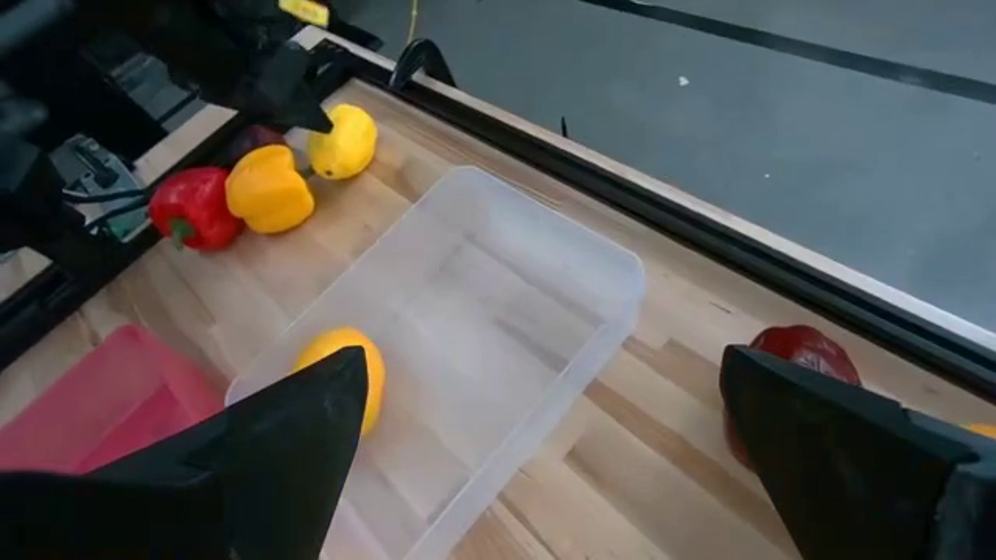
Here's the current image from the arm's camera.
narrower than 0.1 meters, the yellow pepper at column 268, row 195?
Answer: yes
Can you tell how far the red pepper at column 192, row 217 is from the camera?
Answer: 0.495 meters
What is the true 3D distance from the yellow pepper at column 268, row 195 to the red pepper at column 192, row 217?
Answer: 0.087 meters
